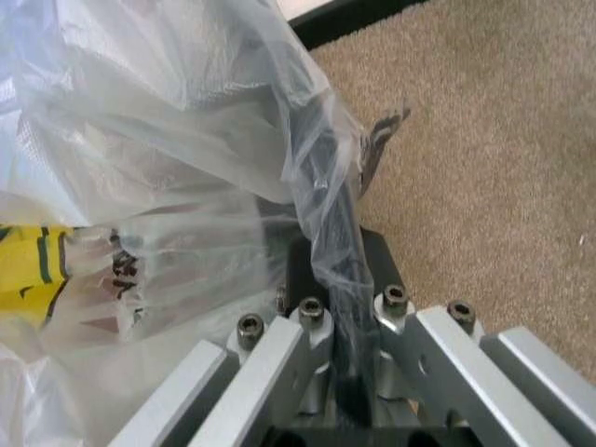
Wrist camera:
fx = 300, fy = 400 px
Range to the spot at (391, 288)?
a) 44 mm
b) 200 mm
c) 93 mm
c
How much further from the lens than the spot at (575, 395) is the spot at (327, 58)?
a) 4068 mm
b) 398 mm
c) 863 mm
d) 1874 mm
b
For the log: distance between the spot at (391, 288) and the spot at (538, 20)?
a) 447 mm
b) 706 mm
a
